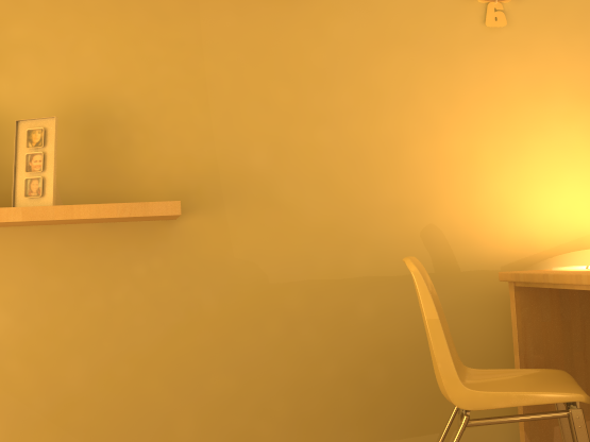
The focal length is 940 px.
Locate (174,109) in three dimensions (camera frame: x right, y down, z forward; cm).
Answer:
(-38, -35, 298)

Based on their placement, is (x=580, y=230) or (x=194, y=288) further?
(x=580, y=230)

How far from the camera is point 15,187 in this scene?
272cm

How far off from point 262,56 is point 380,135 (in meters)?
0.47

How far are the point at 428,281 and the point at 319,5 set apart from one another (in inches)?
39.2

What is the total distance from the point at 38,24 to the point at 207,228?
830mm

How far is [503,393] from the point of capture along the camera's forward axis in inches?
91.2

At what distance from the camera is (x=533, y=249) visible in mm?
3168

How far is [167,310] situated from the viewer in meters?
2.95

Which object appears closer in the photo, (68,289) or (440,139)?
(68,289)

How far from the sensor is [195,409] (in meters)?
2.95

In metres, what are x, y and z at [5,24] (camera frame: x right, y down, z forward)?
(-0.90, -0.61, 2.90)

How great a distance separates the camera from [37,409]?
2.87 m

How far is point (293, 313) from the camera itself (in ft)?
9.90

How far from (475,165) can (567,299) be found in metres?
0.52

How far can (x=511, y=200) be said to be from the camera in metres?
3.16

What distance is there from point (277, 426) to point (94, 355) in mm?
613

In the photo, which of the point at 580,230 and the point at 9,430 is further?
the point at 580,230

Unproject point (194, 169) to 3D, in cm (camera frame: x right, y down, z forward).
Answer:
(-32, -16, 298)

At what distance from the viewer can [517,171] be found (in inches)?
125

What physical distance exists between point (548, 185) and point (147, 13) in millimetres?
1450
